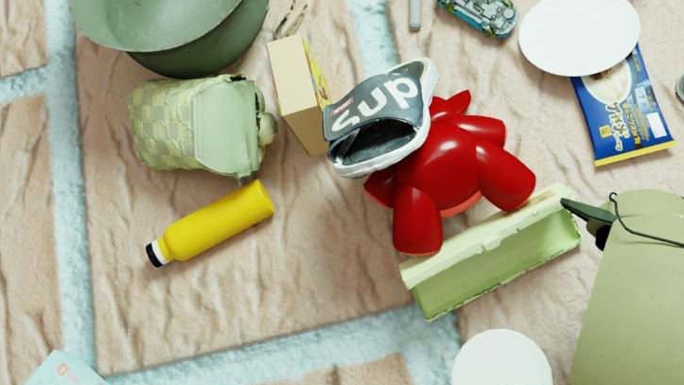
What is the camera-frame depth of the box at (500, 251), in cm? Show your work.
Edge pixels: (402, 280), (573, 194)
Real span across the line of sight: about 19.1 cm
Span in the image = sqrt((573 - 402)^2 + (280 - 194)^2) = 191 px
Focal length: about 870 px
Depth = focal length * real span / span in the image = 870 * 19.1 / 191 = 87.0 cm
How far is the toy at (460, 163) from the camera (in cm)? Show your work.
Edge pixels: (372, 199), (506, 126)
Real span across the line of sight: about 15.9 cm
Span in the image = sqrt((506 - 372)^2 + (199 - 126)^2) = 153 px
Depth = focal length * real span / span in the image = 870 * 15.9 / 153 = 90.4 cm
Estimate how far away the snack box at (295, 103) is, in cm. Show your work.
Edge pixels: (287, 36), (318, 156)
Real span across the line of sight: about 13.7 cm
Span in the image = sqrt((318 - 287)^2 + (156 - 36)^2) = 124 px
Depth = focal length * real span / span in the image = 870 * 13.7 / 124 = 96.1 cm
